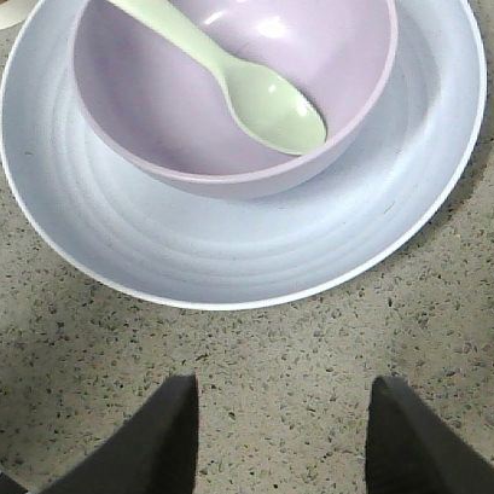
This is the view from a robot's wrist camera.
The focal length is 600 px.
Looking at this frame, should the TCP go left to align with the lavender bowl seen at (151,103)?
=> yep
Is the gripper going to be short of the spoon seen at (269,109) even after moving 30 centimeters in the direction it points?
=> nope
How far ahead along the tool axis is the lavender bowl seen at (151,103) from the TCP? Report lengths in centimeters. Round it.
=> That'd be 18 centimeters.
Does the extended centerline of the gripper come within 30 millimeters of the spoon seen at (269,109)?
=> nope
